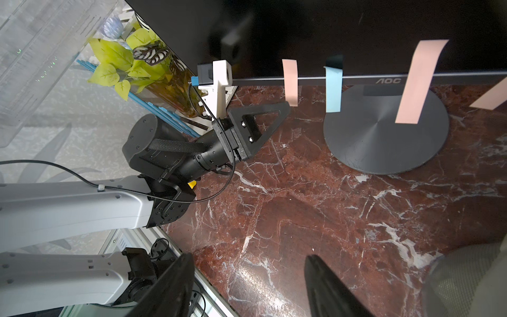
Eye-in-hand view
axial distance tip to the pink sticky note at (428, 49) (cm): 12.7
horizontal and vertical gripper correction for the pink sticky note at (428, 49) (cm; use signs: + is left and up): -16.5, +10.0
end effector lateral offset to the blue sticky note at (333, 73) (cm; positive means left): -10.7
